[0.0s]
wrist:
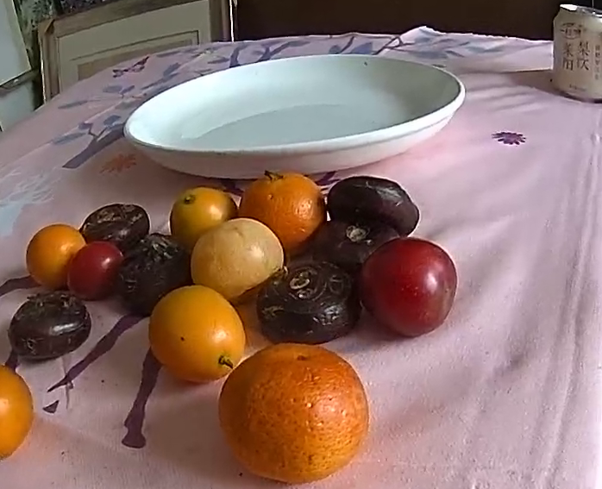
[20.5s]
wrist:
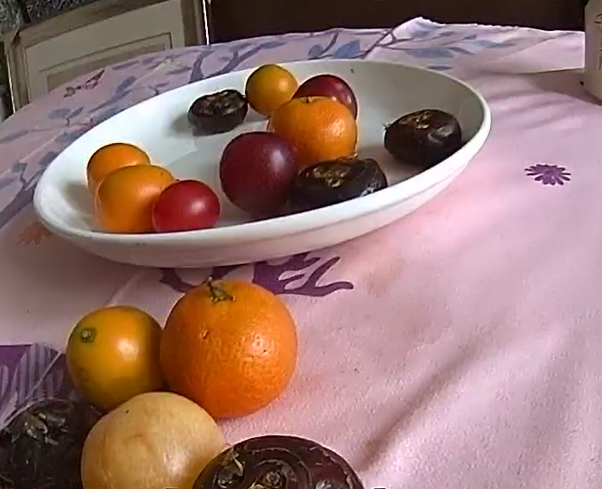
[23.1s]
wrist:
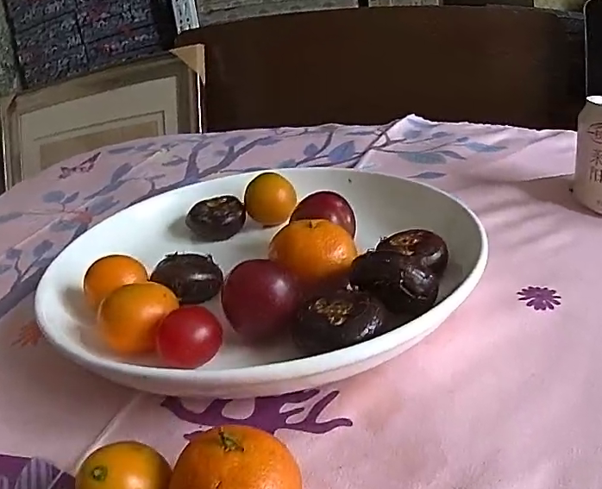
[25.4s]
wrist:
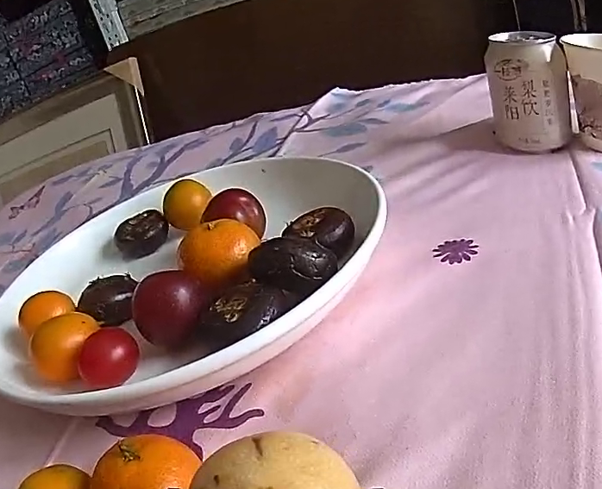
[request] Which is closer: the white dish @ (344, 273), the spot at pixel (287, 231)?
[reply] the white dish @ (344, 273)
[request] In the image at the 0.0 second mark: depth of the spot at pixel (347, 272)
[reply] 22.4 centimetres
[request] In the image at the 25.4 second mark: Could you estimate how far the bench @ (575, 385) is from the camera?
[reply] 18.5 centimetres
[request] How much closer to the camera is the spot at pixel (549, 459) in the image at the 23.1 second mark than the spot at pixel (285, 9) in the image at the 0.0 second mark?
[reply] 109.3 centimetres
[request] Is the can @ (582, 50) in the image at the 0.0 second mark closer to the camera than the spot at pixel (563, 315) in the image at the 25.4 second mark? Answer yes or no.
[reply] no
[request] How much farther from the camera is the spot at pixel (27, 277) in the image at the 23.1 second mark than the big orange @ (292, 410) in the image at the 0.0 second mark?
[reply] 23.9 centimetres
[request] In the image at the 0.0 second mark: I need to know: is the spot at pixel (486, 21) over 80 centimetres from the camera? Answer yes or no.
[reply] yes
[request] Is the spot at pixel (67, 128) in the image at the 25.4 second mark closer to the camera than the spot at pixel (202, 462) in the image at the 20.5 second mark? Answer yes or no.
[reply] no
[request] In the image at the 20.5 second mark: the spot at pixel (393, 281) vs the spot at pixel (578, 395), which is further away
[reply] the spot at pixel (393, 281)
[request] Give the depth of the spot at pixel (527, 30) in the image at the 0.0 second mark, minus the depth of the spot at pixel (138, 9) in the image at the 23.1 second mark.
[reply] -20.9 centimetres
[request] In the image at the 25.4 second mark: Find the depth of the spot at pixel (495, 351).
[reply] 21.4 centimetres
